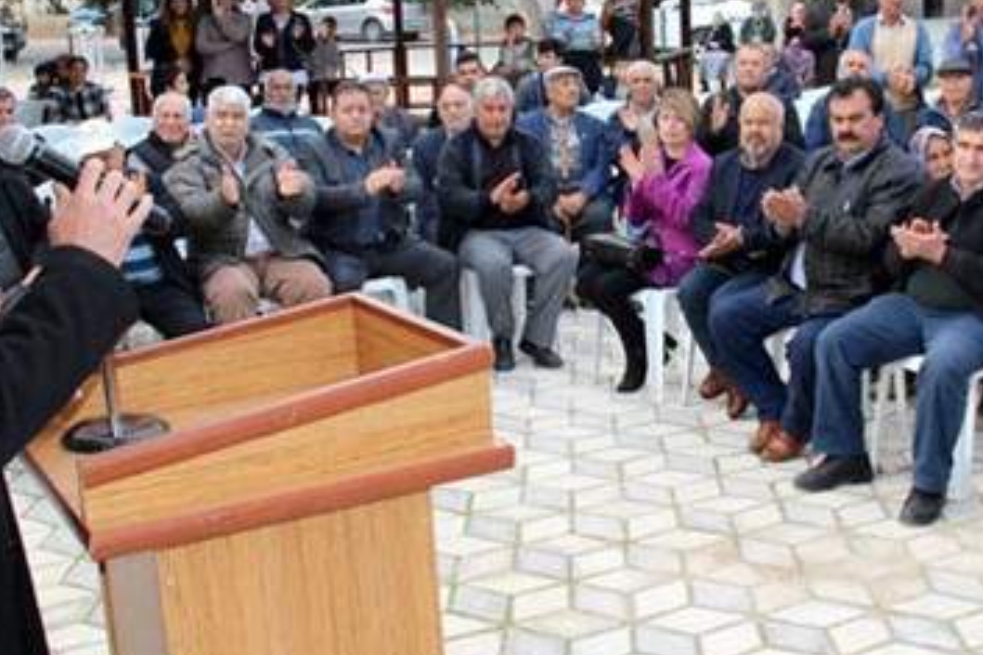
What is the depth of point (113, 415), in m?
2.441
